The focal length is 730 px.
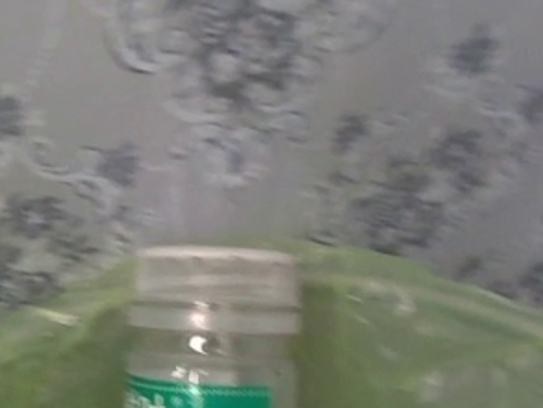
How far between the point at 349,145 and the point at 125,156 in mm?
60

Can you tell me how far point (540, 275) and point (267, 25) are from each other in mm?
162

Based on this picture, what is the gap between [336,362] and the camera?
20.4 centimetres

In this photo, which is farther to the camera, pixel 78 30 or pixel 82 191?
pixel 82 191

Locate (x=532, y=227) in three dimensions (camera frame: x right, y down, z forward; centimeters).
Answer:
(8.4, 0.8, 25.2)

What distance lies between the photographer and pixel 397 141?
0.200 metres

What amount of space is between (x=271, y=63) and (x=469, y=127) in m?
0.067

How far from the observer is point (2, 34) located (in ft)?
0.452

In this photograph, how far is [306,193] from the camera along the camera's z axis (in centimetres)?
20.0

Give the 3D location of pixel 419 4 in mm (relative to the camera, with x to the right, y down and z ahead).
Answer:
(33, -45, 174)

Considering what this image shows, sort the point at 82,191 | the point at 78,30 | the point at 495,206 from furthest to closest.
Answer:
the point at 495,206
the point at 82,191
the point at 78,30

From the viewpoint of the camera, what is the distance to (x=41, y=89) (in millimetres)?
149

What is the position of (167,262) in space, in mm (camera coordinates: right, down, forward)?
(-26, 14, 177)

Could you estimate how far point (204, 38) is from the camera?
157 mm

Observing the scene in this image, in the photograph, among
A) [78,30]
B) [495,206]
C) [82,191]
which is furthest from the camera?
[495,206]

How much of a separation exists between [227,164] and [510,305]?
0.085 meters

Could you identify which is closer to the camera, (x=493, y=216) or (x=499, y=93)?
(x=499, y=93)

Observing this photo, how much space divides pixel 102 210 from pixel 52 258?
0.75 inches

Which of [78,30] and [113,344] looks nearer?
[78,30]

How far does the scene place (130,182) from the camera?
0.174 meters

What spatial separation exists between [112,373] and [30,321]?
2.6 cm

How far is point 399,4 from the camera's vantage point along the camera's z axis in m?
0.171

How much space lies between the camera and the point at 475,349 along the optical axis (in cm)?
19.8
